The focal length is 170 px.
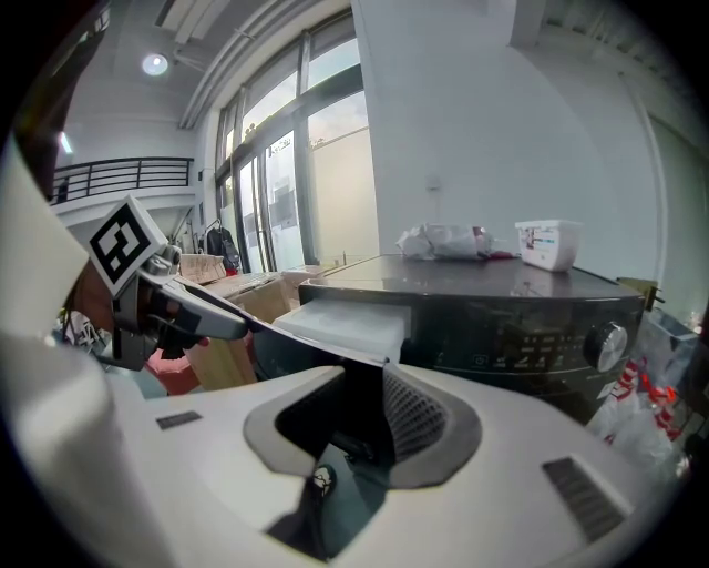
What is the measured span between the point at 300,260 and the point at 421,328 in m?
1.96

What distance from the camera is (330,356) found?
0.12 metres

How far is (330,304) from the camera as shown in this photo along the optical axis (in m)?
0.27

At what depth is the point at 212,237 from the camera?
1988mm

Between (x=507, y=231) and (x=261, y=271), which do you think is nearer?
(x=507, y=231)

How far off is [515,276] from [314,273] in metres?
1.30

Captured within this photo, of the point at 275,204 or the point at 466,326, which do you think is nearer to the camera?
the point at 466,326

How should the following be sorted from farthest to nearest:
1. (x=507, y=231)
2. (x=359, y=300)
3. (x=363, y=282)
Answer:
(x=507, y=231)
(x=363, y=282)
(x=359, y=300)

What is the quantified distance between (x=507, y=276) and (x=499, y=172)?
0.96m

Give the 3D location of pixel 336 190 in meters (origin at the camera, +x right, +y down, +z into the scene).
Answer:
(-0.248, -0.904, 1.531)

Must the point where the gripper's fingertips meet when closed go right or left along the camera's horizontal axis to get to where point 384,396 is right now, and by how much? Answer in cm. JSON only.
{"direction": "right", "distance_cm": 2.3}

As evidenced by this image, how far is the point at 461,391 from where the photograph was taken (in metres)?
0.07

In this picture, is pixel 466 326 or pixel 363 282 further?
pixel 363 282

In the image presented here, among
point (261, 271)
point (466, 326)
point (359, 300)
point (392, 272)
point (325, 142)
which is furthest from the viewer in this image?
point (261, 271)

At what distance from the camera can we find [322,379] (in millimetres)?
85

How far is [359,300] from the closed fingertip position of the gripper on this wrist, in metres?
0.13

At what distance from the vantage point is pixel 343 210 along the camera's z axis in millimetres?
1540

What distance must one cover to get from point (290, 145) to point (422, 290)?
7.831 feet

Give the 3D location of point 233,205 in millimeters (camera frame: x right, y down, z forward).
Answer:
(-2207, -1299, 2319)

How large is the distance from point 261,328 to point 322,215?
1719 millimetres

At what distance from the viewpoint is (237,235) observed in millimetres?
2349

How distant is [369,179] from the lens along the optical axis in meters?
1.34

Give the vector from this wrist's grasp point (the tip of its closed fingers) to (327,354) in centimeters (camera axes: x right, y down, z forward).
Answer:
(-1.8, 0.1, 1.0)

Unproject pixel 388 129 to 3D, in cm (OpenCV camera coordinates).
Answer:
(18.3, -102.5, 88.9)

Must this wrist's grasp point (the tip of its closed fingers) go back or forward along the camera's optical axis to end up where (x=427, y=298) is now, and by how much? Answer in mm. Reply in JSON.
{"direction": "forward", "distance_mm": 81}

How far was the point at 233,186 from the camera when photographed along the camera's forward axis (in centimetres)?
221.8

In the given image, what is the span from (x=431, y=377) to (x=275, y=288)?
0.70 meters
